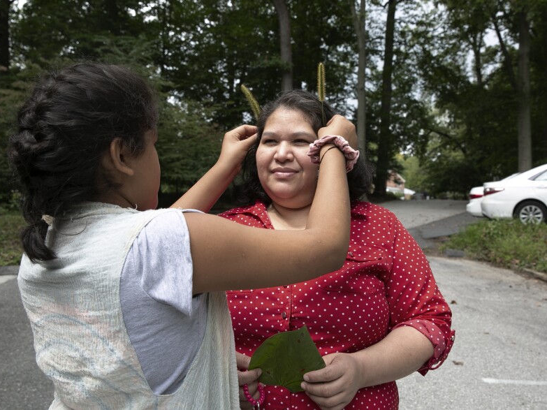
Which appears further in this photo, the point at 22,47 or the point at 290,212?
the point at 22,47

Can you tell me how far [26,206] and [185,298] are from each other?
1.47ft

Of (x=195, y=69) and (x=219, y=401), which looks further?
(x=195, y=69)

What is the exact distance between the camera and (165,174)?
12767 millimetres

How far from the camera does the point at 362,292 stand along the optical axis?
1449mm

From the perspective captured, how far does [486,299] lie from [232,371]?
5736 mm

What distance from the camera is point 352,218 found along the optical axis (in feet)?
5.38

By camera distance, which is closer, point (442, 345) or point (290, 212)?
point (442, 345)

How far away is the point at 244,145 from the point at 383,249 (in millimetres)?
610

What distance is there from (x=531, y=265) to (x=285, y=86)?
11.3 metres

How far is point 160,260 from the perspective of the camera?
2.91 feet

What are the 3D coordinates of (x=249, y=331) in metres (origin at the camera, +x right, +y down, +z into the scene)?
(-0.08, 0.41, 1.46)

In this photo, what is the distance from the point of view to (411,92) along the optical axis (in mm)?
22946

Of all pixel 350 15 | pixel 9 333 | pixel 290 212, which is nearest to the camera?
pixel 290 212

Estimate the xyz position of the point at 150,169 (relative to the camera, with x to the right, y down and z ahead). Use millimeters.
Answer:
(-292, -85, 1082)

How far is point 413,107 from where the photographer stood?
73.7 ft

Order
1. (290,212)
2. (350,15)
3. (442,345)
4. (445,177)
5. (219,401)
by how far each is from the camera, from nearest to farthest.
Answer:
(219,401), (442,345), (290,212), (350,15), (445,177)

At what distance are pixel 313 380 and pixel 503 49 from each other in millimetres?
19742

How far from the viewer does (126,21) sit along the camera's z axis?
18110 mm

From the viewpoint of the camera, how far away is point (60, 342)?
97 centimetres

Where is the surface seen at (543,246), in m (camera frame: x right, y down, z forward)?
(4.81, 0.73, 8.08)

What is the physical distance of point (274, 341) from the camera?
47.0 inches

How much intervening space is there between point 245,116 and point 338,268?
18936 millimetres
